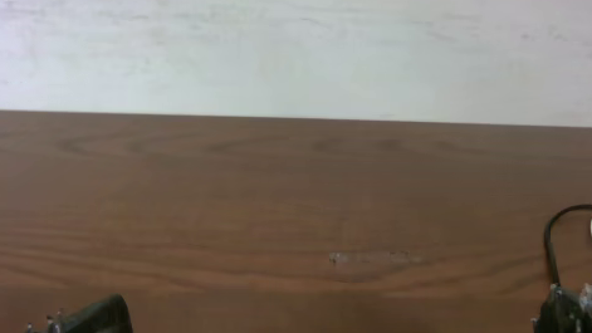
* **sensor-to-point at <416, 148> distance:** 52.8 centimeters
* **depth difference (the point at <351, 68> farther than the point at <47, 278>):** 23.8 centimeters
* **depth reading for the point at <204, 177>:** 47.3 centimeters
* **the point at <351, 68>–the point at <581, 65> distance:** 32.1 centimeters
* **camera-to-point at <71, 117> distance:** 62.2 centimeters
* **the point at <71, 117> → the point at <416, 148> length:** 49.8 centimeters
